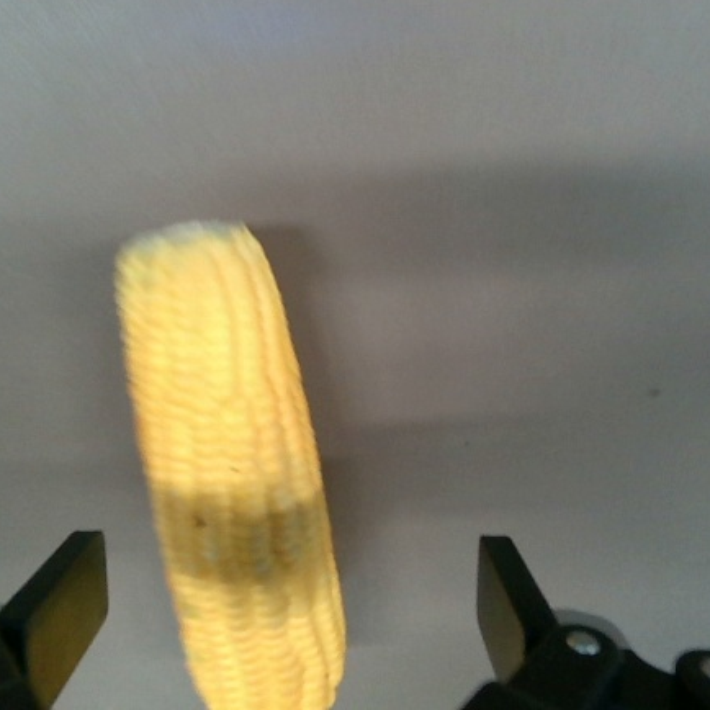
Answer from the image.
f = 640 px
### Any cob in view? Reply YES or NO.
YES.

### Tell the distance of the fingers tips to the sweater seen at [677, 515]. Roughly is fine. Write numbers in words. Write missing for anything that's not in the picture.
missing

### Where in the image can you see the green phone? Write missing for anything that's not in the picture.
missing

